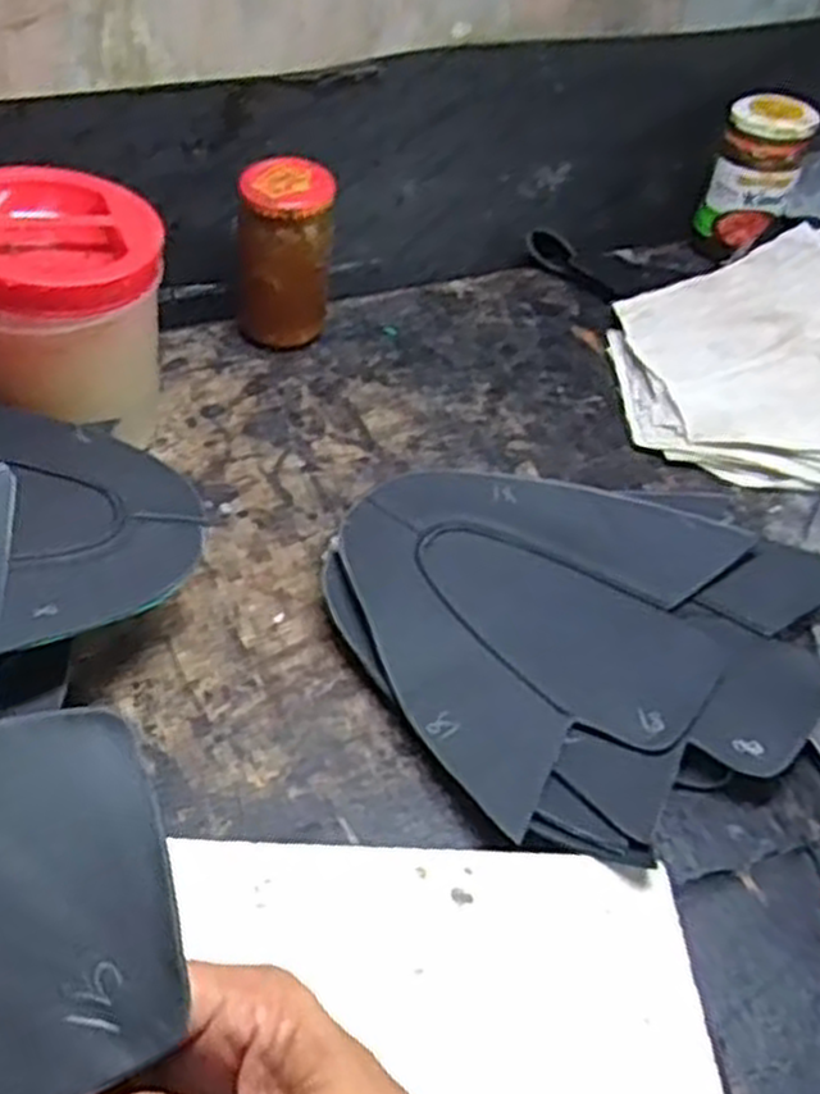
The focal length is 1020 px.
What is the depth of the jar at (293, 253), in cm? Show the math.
Edge pixels: (289, 155), (283, 351)
Physical size ≈ 13.0 cm
Size in the image = √((289 - 283)² + (351 - 155)²) = 196 px
Depth = focal length × physical size / size in the image = 1020 × 13.0 / 196 = 67.7 cm
